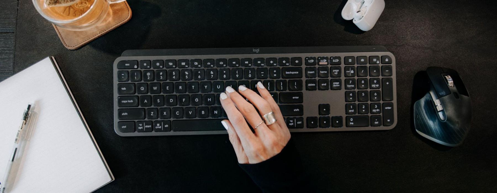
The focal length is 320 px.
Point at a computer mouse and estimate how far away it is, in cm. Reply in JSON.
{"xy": [443, 107], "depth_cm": 48.0}
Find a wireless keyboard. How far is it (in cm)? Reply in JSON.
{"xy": [280, 72], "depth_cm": 50.0}
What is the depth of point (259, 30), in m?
0.533
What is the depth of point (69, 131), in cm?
51.1
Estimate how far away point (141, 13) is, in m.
0.528
